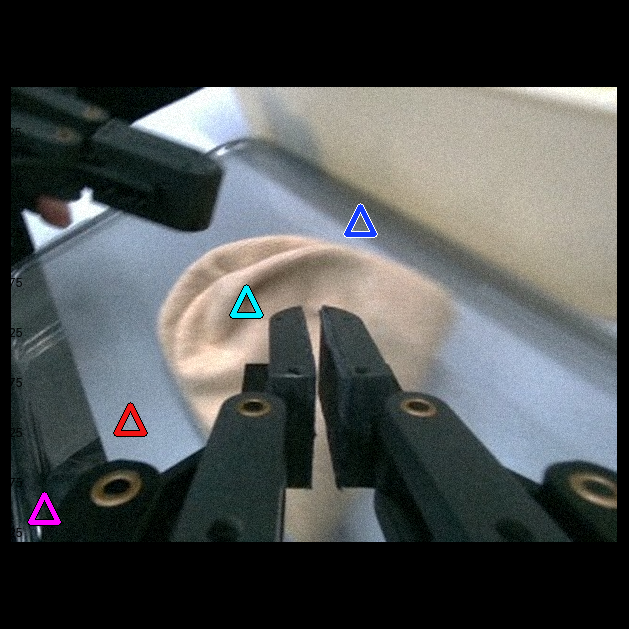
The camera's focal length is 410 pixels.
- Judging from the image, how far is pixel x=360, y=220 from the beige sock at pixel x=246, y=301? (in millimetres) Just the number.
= 88
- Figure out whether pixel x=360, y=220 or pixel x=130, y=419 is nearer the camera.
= pixel x=130, y=419
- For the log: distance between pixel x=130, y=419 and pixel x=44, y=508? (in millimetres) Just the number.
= 42
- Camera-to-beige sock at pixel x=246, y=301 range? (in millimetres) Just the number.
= 153
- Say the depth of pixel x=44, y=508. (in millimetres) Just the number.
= 141
